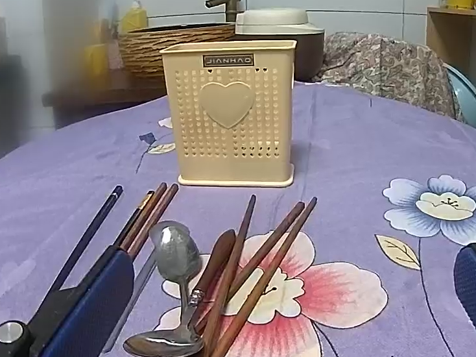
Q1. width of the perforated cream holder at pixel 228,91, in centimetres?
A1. 12.9

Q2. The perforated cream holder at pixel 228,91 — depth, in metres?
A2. 0.402

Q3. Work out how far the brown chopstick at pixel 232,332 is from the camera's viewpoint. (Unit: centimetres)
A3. 23.2

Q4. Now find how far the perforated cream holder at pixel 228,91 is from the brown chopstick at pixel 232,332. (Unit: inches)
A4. 9.5

